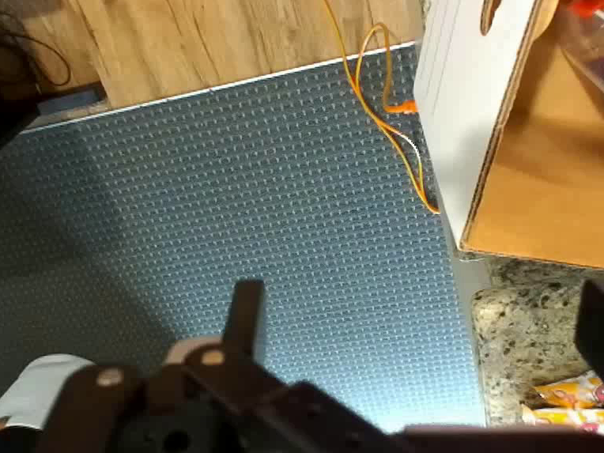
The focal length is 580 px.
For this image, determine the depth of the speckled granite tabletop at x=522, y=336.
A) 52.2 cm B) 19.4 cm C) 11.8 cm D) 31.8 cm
A)
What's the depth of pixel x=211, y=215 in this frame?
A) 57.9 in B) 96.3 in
A)
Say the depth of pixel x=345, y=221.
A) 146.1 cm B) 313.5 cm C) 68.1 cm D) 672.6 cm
A)
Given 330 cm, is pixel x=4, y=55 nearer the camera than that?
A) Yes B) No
A)
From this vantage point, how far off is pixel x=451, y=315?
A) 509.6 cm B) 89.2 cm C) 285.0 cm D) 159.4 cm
D)
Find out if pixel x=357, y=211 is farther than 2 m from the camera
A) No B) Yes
A)
